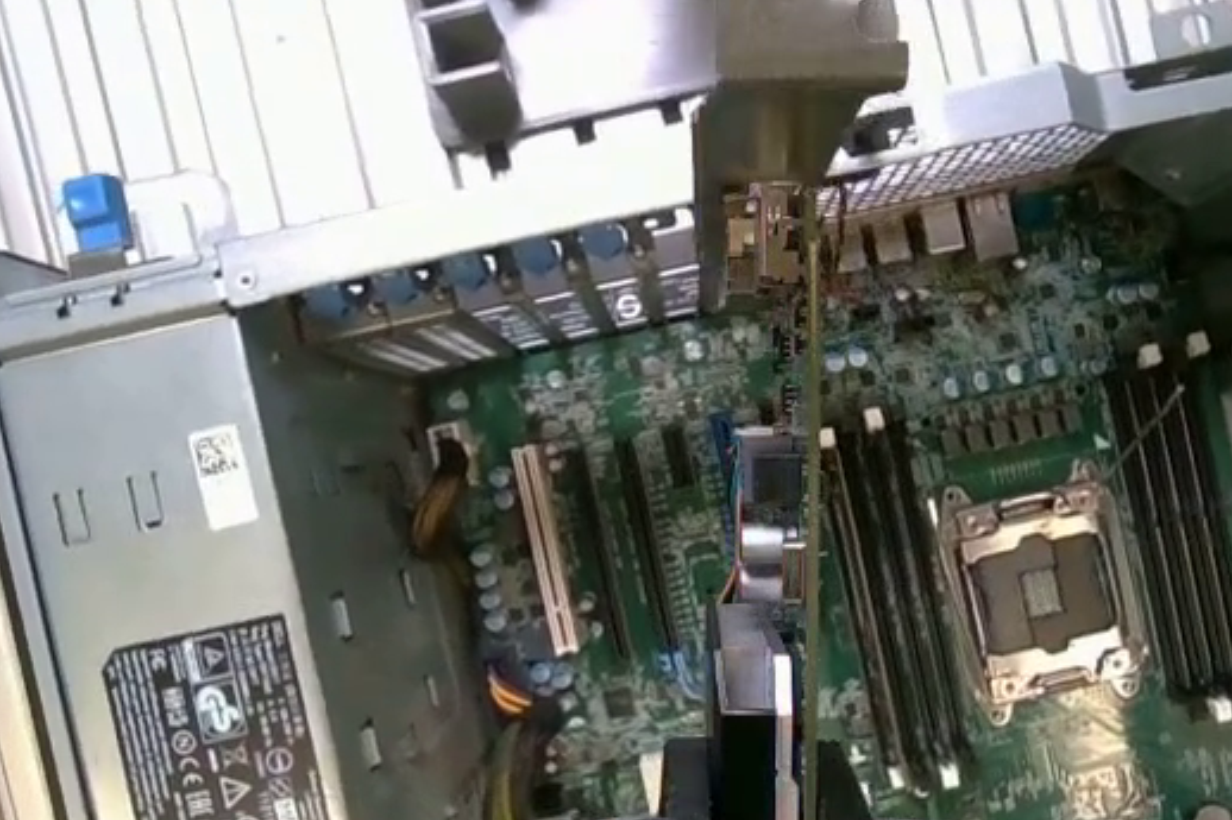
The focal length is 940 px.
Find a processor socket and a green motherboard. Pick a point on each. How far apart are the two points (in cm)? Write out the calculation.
Processor socket: at (1033, 564), depth ≈ 38.8 cm
Green motherboard: at (990, 352), depth ≈ 38.8 cm
Gap in the image plane ≈ 8.9 cm
Depth gap = 38.8 − 38.8 = 0.0 cm
Total distance = √(gap in the image plane² + depth gap²) = √(8.9² + 0.0²) = 8.9 cm
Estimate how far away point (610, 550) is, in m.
0.386
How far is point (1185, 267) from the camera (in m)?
0.384
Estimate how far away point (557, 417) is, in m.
0.389
